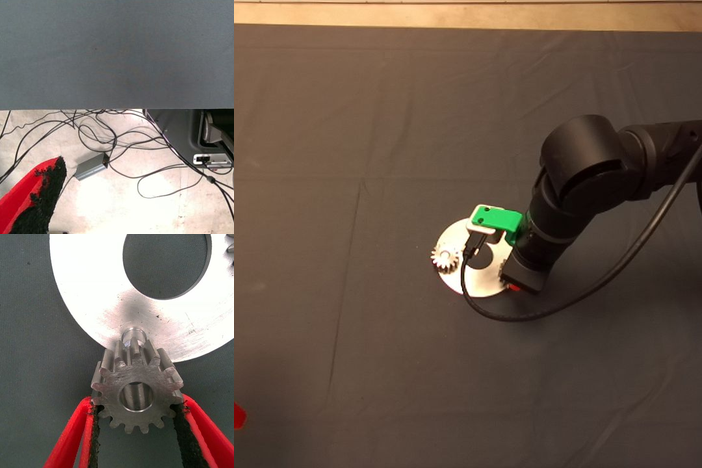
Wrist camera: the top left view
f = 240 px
What is the distance between the camera and the spot at x=196, y=187? I need it in m. -> About 1.603 meters.
Tell me the distance from the viewpoint to the spot at x=75, y=96. I need it in m. -> About 0.251 meters.
between the spot at x=207, y=89 and the spot at x=55, y=147 which is further from camera -> The spot at x=55, y=147.
The spot at x=51, y=196 nearer to the lens than the spot at x=177, y=168? Answer yes or no. -> Yes.
Let me know the depth of the spot at x=218, y=79. I need it in m. -> About 0.225 meters.
